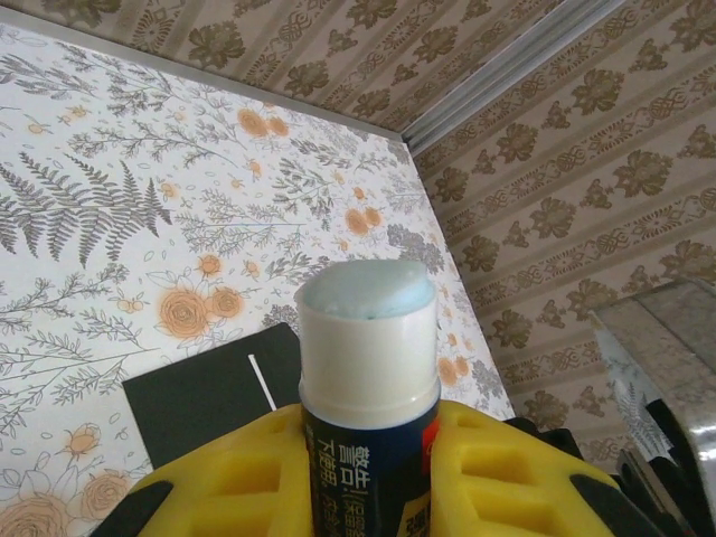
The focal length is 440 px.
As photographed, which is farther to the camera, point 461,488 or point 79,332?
point 79,332

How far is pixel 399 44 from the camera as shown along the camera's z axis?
2.010ft

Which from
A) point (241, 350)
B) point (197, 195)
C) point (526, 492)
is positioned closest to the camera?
point (526, 492)

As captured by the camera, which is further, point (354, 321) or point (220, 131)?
point (220, 131)

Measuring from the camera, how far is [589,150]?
65.3 centimetres

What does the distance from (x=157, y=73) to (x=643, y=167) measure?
634 mm

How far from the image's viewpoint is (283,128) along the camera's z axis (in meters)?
0.568

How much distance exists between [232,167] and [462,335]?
1.343 feet

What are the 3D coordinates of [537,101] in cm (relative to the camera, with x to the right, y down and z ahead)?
(28.5, -27.2, 70.1)

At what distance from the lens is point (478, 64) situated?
71.5 centimetres

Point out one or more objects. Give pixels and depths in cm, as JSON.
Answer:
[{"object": "glue stick", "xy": [367, 369], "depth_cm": 6.4}]

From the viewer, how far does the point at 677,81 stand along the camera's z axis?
0.579m

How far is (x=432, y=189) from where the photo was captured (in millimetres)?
840

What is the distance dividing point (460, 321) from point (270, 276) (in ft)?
1.118

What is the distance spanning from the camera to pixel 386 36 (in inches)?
23.24

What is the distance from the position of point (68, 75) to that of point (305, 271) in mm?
286

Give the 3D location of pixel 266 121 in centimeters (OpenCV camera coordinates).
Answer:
(-12.0, -18.7, 54.9)

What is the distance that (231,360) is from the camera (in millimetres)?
382
